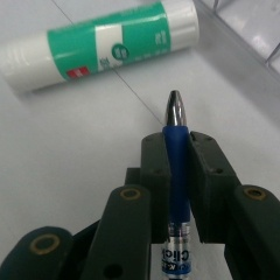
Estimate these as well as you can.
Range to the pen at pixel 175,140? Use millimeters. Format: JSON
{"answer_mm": 97}
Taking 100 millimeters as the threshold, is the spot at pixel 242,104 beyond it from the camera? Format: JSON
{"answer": true}
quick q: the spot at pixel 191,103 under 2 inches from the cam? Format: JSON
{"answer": false}
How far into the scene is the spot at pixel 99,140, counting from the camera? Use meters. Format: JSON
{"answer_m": 0.133}
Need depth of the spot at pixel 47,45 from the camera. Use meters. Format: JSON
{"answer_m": 0.120}
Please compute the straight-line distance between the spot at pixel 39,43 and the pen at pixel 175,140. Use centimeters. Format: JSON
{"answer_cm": 7.9}
